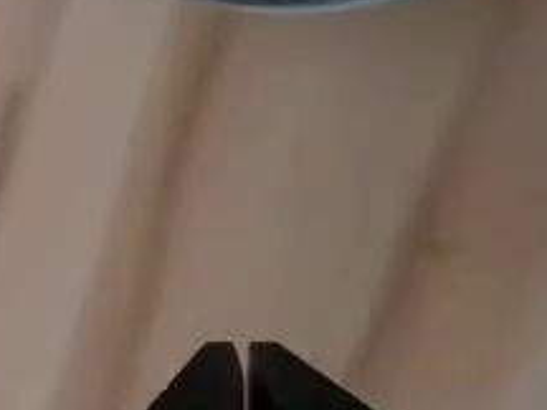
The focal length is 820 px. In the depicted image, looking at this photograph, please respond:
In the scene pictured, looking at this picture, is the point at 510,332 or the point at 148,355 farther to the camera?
the point at 148,355

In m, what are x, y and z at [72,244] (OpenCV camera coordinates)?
(-0.072, 0.014, 0.284)

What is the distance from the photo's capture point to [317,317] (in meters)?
0.258

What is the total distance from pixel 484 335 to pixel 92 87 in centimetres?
14.9

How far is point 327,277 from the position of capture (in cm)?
25.6

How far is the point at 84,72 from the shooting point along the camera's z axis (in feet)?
0.909

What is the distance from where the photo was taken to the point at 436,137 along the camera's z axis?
0.244 meters

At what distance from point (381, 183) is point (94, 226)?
99mm

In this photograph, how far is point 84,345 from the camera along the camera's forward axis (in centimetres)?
28.5

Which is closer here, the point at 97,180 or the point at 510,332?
the point at 510,332

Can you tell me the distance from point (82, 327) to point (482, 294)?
0.135 meters

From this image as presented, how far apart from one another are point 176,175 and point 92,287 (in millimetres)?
51

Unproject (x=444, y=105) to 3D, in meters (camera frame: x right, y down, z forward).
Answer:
(0.048, -0.028, 0.243)

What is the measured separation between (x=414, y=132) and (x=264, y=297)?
69 millimetres

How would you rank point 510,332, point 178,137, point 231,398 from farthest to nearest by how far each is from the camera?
point 178,137, point 510,332, point 231,398

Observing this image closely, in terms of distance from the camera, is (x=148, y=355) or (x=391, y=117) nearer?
(x=391, y=117)

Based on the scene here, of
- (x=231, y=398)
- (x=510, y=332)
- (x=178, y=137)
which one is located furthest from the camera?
(x=178, y=137)

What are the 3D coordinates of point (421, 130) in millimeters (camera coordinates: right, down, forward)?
(42, -21, 245)

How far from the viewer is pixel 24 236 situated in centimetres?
29.0

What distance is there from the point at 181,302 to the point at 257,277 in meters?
0.029

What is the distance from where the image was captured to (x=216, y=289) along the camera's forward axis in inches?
10.55

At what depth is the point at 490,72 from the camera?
0.782 ft

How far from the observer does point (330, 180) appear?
0.254 meters
